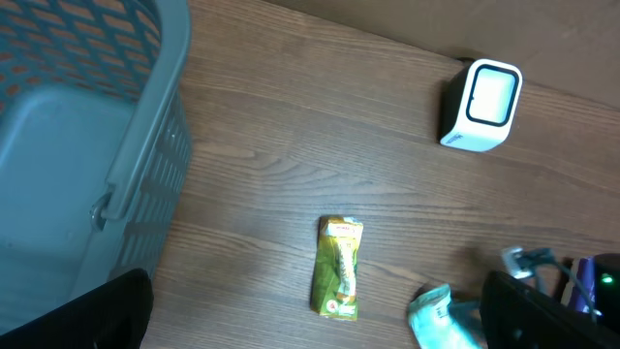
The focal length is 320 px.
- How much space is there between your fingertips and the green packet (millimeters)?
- About 344mm.
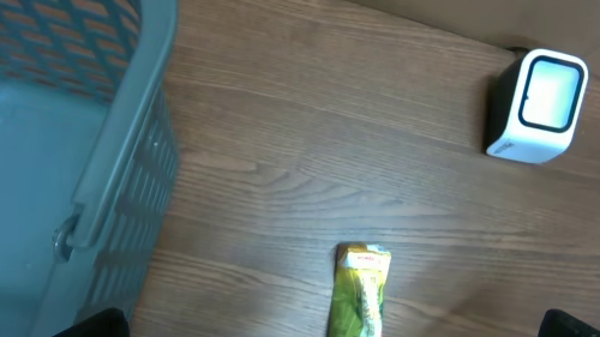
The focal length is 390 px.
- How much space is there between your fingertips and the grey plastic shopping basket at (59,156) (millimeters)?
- About 445mm.
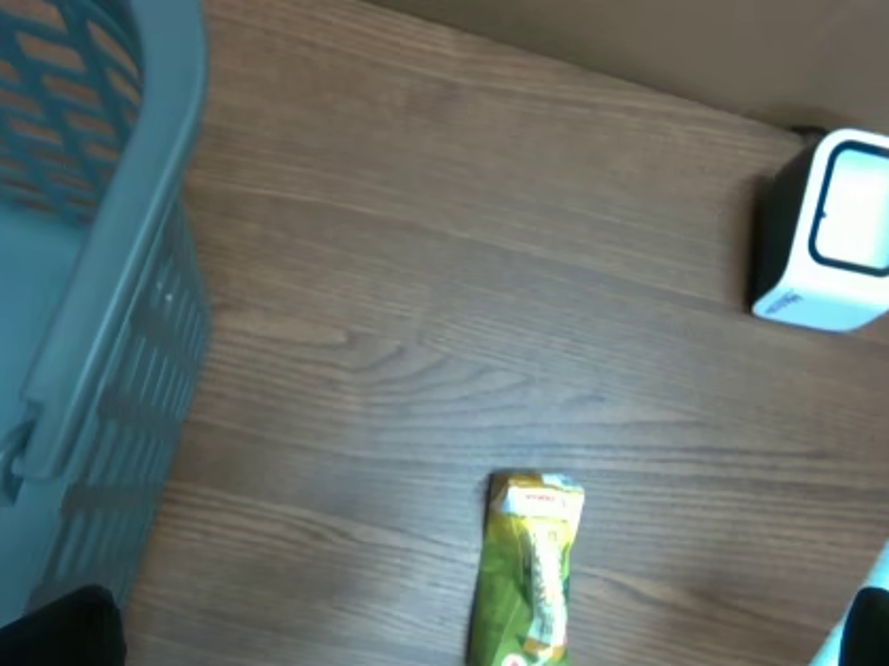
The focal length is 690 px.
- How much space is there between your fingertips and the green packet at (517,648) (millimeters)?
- About 345mm.
